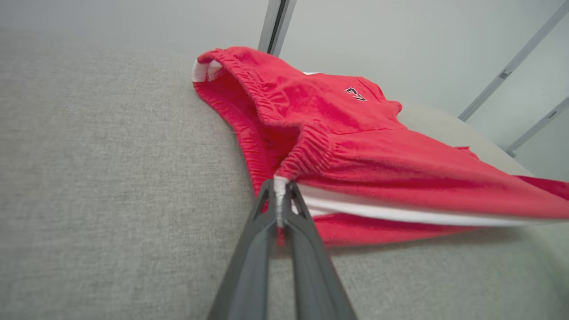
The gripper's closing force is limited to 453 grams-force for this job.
Prompt: I'm trying to figure out if the spot at 188,227 or the spot at 457,14 is closer to the camera. Which?
Response: The spot at 188,227 is the nearer one.

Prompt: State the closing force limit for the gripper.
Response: 453 grams-force.

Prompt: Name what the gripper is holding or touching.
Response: The edge of a red garment.

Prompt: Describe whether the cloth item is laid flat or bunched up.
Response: It is loosely folded and bunched up.

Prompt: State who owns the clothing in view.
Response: Can't tell from the photo.

